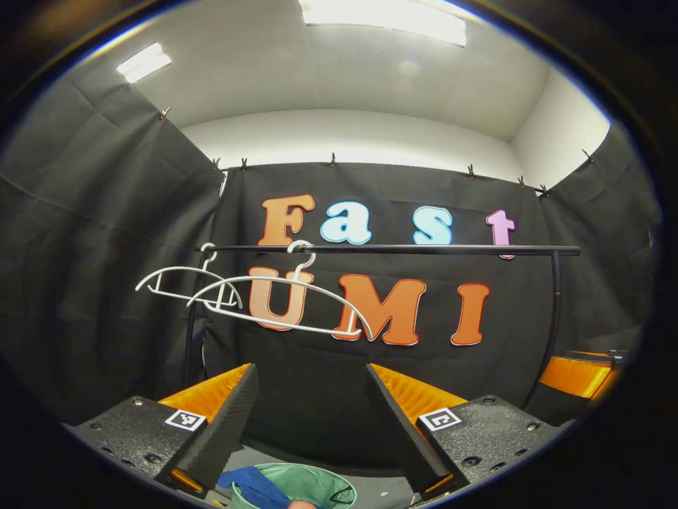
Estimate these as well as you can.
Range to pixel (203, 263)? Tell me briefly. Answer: The depth is 0.563 metres.
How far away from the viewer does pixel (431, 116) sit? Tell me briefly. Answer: Roughly 1.991 metres from the viewpoint.
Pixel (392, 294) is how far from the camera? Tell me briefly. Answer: Depth: 0.839 metres.
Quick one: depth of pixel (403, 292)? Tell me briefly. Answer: 0.834 metres from the camera.
